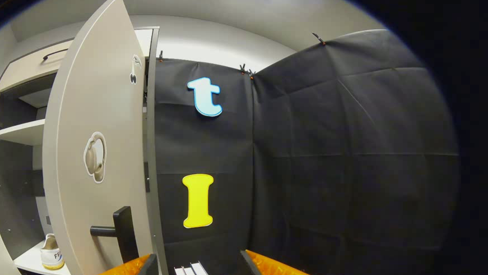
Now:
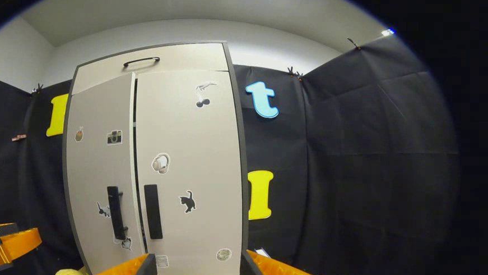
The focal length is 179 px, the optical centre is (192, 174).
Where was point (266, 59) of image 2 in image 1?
[217, 55]
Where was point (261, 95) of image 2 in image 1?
[204, 92]
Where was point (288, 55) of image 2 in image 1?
[242, 53]
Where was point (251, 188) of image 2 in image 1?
[188, 193]
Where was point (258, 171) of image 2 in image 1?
[196, 175]
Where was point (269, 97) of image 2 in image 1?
[213, 94]
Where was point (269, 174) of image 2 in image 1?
[209, 178]
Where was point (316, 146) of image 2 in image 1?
[263, 147]
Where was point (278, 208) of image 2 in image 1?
[220, 215]
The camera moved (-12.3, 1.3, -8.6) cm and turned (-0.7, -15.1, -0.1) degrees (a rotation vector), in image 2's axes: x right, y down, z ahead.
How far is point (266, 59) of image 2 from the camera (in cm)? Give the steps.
In image 1: (217, 55)
Lens distortion: too large to triangulate
Depth by eye ≈ 99.8 cm
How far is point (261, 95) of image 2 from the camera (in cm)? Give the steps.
In image 1: (204, 92)
Lens distortion: too large to triangulate
Depth by eye ≈ 96.7 cm
